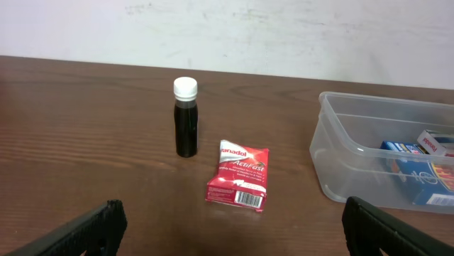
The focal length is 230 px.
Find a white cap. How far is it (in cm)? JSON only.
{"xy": [185, 84], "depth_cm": 28.4}
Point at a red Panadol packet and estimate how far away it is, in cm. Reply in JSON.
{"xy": [237, 187], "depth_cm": 26.6}
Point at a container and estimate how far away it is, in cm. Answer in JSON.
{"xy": [363, 120], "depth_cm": 33.6}
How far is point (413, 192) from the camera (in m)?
0.272
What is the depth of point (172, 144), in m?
0.362
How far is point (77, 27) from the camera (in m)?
0.534
